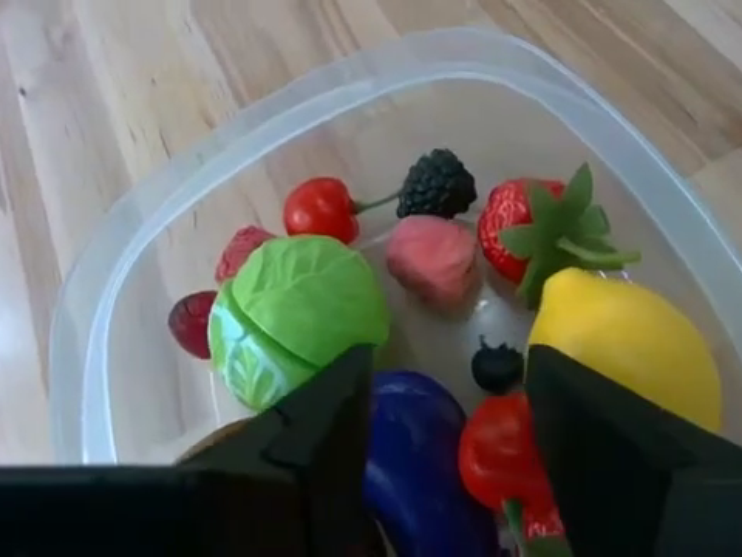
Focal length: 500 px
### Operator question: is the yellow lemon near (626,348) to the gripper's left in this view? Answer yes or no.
No.

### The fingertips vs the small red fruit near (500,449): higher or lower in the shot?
Higher.

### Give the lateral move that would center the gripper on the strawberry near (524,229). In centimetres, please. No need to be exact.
Right by 2 centimetres.

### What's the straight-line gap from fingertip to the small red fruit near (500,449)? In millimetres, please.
20 millimetres.

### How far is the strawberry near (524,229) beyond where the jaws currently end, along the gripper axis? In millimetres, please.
30 millimetres.

